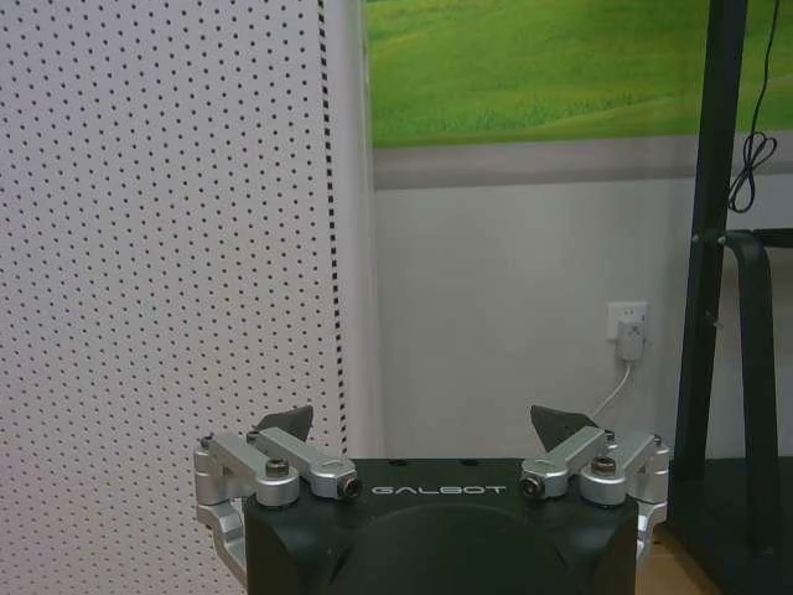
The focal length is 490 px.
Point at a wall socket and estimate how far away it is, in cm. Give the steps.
Position in the image: (621, 310)
Edge pixels: (607, 321), (646, 321)
Apparent size = 646 − 607 = 39 px
Physical size ≈ 7.9 cm
Depth = focal length × physical size / apparent size = 490 × 7.9 / 39 = 99.3 cm
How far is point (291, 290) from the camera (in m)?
0.531
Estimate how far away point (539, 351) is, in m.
1.073
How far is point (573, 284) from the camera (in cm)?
104.3
